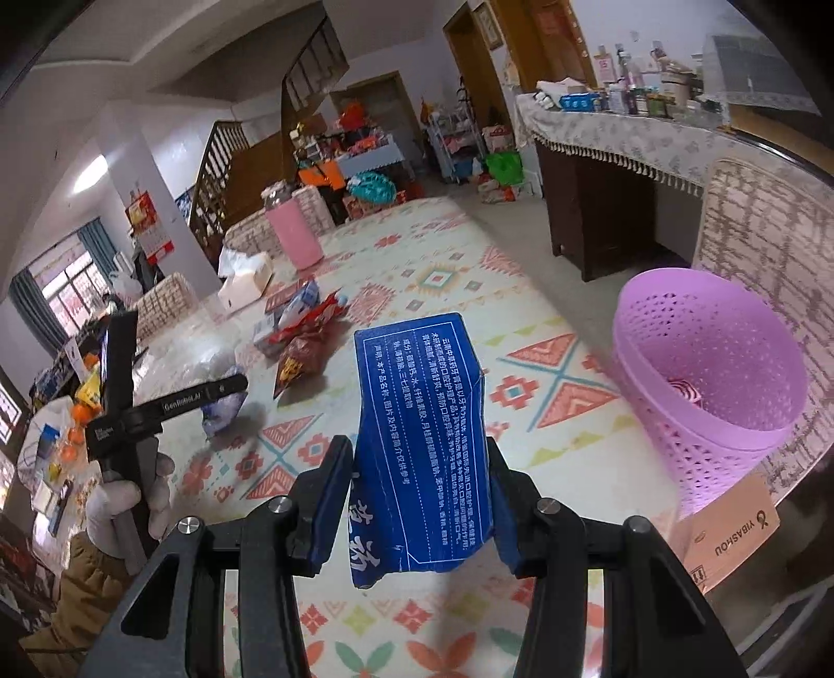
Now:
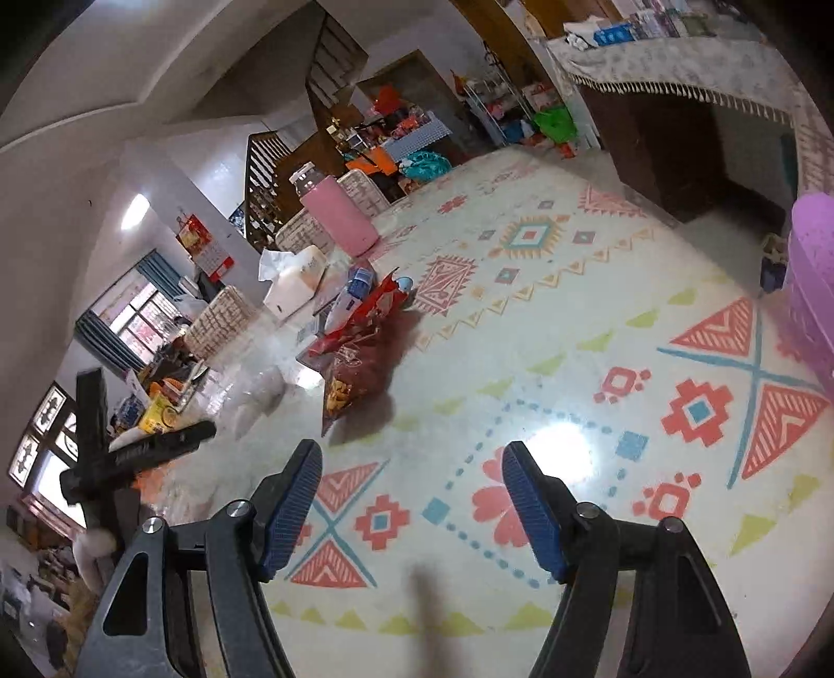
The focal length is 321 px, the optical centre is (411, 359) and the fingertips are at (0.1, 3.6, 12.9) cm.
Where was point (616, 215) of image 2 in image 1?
[501, 272]
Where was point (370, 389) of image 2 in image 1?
[312, 369]
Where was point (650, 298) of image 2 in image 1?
[502, 329]
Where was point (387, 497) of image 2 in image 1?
[320, 435]
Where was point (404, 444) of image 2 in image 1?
[334, 403]
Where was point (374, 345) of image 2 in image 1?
[318, 340]
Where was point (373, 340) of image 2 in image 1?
[318, 337]
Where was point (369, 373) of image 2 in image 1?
[314, 358]
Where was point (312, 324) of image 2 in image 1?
[267, 320]
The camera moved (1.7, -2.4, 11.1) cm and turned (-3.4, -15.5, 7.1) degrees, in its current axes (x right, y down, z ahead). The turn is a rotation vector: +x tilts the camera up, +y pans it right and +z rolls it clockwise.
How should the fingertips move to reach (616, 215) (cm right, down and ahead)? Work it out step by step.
Match in image 1: (501, 272)
Lens distortion: too large to triangulate
Depth by eye ~ 20.3 cm
Right of the camera ~ 16.8 cm
Down from the camera ~ -11.8 cm
From the fingertips = (right, down, depth) - fingertips = (16.8, -11.8, 20.3) - (0.1, 3.6, 12.9) = (16.7, -15.4, 7.4) cm
Is that point where the fingertips would close? no
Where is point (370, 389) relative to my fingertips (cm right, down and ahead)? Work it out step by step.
Match in image 1: (312, 369)
Lens distortion: small
Without the rotation = (312, 369) rotated by (3.4, 15.5, -7.1) degrees = (402, 356)
Parallax in y = 356 - 389 = -33 px
Pixels from centre = 356 - 359 = -3 px
Depth = (focal length * move down - pixels from centre * move ahead) / parallax = (321 * (-2.4) - (-3) * 11.1) / (-33) = (-770.4 - (-33.3)) / (-33) = -737.1 / (-33) = 22.3 cm
Right of the camera = (x - centre x) * depth / focal length = (370 - 411) * 22.3 / 321 = -2.8 cm
Down from the camera = (y - centre y) * depth / focal length = (389 - 359) * 22.3 / 321 = 2.1 cm
From the fingertips = (right, down, depth) - fingertips = (-2.8, 2.1, 22.3) - (0.1, 3.6, 12.9) = (-2.9, -1.5, 9.4) cm
Is that point where the fingertips would close? no
